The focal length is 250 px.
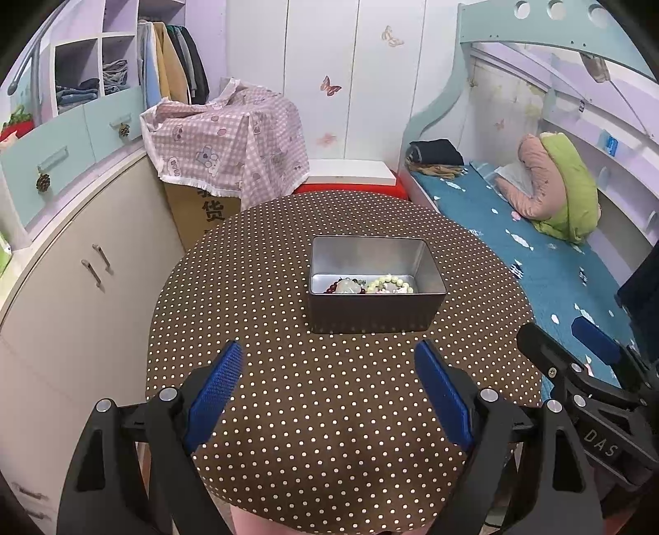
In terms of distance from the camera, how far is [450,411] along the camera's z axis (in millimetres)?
71

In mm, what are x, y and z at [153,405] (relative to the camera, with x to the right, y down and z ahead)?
(-57, 41, 59)

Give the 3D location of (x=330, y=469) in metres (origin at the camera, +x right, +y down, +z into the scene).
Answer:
(0.000, 0.175, 0.182)

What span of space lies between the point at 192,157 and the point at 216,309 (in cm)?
78.8

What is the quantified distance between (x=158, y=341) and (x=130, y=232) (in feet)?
2.352

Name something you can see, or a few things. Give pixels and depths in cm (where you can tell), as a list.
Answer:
- pale green bead bracelet (391, 279)
- grey metal tin (375, 313): 26.3 cm
- brown polka-dot cloth (288, 412): 22.1 cm
- pale stone (345, 286): 31.8 cm
- pink checked cloth (227, 144): 75.8 cm

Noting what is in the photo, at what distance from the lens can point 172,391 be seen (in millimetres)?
67

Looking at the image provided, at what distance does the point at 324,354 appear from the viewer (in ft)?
0.887

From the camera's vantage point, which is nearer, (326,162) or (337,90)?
(337,90)

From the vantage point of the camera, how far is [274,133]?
0.968 meters

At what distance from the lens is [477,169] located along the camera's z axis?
150.9 cm

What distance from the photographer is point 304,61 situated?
43.26 inches

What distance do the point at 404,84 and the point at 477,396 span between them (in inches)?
67.97

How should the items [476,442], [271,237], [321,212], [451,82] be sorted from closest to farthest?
[476,442], [271,237], [321,212], [451,82]

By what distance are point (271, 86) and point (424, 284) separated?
1527 millimetres

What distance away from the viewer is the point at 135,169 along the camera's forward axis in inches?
26.82

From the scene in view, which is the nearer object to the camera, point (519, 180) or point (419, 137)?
point (519, 180)

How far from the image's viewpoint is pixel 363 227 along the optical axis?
44.3 cm
